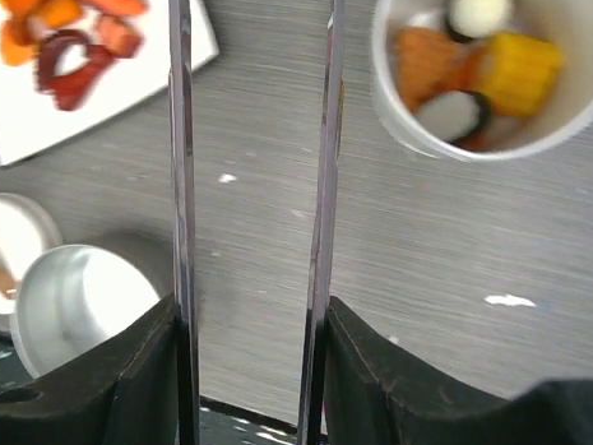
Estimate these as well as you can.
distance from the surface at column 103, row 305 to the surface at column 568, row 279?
37.5 centimeters

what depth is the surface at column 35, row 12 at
37.2 centimeters

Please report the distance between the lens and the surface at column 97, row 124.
39.8 centimeters

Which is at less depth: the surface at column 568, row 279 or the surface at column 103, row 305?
The surface at column 568, row 279

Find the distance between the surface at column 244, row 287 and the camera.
41.2 centimeters

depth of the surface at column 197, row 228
41.2 centimeters

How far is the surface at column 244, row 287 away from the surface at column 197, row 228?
6.2 centimeters

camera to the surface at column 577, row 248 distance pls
37.1 centimeters

